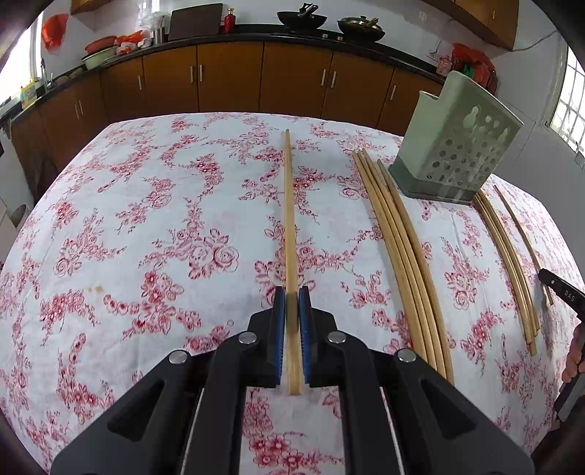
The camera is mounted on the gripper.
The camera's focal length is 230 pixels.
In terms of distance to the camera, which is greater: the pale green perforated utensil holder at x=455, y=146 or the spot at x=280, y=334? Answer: The pale green perforated utensil holder at x=455, y=146.
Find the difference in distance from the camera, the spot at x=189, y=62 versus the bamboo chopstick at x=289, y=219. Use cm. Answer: 72.7 cm.
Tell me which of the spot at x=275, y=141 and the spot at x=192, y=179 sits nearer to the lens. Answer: The spot at x=192, y=179.
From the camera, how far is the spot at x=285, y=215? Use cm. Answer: 16.8 cm.
